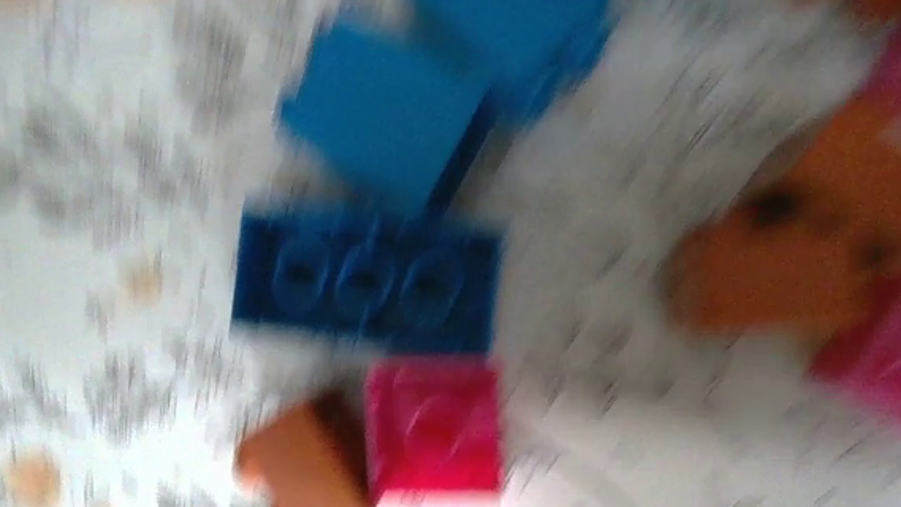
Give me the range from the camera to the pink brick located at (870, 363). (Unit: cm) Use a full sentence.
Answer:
By my estimate, the pink brick located at (870, 363) is 13.5 cm from the camera.
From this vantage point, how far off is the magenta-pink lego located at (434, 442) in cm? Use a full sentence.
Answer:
Measured from the camera, the magenta-pink lego located at (434, 442) is 14.6 cm away.
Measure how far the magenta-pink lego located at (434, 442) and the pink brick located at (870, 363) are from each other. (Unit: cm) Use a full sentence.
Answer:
A string stretched from the magenta-pink lego located at (434, 442) to the pink brick located at (870, 363) would measure 9.9 cm.
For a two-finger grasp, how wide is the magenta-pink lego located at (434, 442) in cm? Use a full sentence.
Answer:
Edge to edge, the magenta-pink lego located at (434, 442) spans 3.1 cm.
